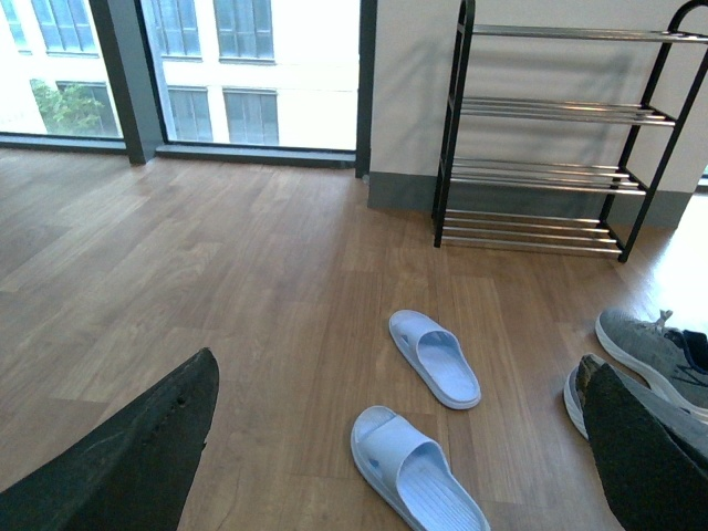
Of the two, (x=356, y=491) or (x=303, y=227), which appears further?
(x=303, y=227)

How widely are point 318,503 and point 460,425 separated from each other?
24.7cm

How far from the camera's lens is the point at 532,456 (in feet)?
2.099

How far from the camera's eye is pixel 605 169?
122.1 centimetres

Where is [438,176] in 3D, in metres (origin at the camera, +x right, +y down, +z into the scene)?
(0.249, -0.277, 1.287)

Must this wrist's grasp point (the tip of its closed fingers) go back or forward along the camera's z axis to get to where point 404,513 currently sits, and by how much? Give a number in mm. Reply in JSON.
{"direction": "forward", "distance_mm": 445}

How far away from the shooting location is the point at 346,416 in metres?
0.693

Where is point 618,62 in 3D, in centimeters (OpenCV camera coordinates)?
(65.0, -51.1, 106.9)

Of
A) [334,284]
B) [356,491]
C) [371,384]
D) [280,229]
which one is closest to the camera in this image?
[356,491]

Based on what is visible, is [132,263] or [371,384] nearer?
[371,384]

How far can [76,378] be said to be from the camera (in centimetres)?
75.1

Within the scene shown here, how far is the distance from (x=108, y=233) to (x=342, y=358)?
82.0cm

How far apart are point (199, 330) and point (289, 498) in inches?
15.62

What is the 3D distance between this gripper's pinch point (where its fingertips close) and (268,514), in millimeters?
559

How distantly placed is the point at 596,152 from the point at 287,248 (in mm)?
884

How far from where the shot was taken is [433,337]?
78.6 centimetres

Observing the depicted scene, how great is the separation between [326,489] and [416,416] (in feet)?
0.596

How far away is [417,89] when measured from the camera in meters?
1.170

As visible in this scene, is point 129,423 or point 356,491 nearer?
point 129,423

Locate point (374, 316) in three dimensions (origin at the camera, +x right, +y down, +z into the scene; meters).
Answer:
(0.043, 0.092, 0.894)

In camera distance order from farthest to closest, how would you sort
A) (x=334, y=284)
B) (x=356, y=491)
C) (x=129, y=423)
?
1. (x=334, y=284)
2. (x=356, y=491)
3. (x=129, y=423)

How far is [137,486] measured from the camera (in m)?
0.070

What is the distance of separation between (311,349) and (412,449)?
31.1 cm

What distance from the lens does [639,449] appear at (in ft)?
0.263

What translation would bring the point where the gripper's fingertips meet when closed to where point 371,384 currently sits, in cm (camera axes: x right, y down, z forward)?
(2.2, 17.0, 64.7)

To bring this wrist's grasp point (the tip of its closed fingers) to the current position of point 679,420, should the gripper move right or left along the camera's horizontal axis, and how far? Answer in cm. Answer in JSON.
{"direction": "right", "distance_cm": 4.8}

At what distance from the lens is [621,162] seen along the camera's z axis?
1206 millimetres
